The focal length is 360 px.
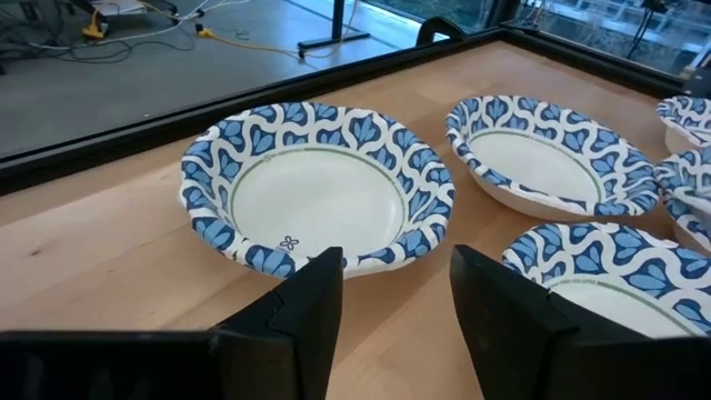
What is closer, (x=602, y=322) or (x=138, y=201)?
(x=602, y=322)

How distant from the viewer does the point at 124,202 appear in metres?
0.25

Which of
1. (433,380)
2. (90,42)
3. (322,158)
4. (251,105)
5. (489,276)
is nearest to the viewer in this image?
(489,276)

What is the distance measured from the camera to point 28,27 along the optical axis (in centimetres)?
190.7

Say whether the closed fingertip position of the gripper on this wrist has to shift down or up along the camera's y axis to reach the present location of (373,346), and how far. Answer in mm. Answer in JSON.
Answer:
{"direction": "down", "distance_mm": 59}

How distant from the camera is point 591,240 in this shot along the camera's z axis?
0.23 meters

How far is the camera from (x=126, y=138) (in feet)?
0.93

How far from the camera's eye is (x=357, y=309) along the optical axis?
0.21 m

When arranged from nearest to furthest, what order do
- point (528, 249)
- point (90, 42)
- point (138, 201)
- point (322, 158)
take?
point (528, 249)
point (138, 201)
point (322, 158)
point (90, 42)

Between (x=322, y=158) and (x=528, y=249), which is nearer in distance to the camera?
(x=528, y=249)

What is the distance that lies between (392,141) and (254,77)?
1.75 metres

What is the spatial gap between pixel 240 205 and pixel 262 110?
8.1 centimetres

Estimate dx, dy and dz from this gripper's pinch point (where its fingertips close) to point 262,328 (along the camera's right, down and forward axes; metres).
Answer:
(-0.026, 0.002, -0.049)

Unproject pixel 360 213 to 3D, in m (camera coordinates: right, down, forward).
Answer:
(0.001, 0.007, 0.266)

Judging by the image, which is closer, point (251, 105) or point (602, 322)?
point (602, 322)

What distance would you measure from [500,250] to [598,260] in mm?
61

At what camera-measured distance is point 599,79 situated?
54.2 centimetres

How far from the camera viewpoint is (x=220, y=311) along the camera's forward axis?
7.87 inches

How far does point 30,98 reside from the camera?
1.54 m

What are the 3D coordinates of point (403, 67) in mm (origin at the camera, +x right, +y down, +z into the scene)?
(61, -186, 487)

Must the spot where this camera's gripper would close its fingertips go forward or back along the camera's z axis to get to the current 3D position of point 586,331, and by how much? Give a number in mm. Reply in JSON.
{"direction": "back", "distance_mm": 50}

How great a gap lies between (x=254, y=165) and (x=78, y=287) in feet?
0.44

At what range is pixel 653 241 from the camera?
0.751 ft

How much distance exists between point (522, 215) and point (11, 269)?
0.34 m

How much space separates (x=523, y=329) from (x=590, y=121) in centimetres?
35.6

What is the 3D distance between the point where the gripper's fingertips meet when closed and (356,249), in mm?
133

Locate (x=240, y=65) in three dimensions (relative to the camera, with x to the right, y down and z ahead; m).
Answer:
(-0.634, -0.748, 1.921)
